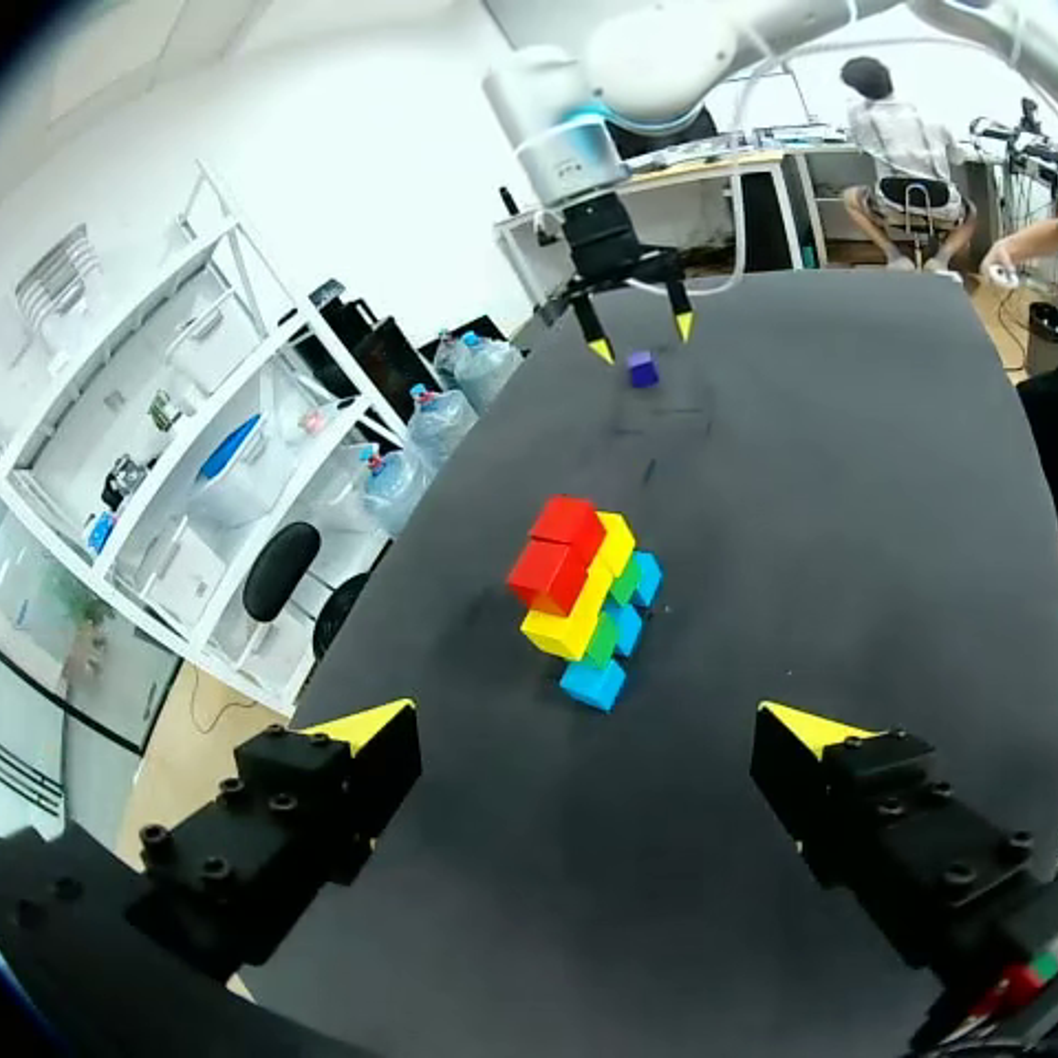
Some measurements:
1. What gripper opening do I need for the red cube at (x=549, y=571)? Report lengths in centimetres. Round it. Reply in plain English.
I'd estimate 4cm.
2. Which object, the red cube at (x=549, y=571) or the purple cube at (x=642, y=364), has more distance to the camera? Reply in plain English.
the purple cube
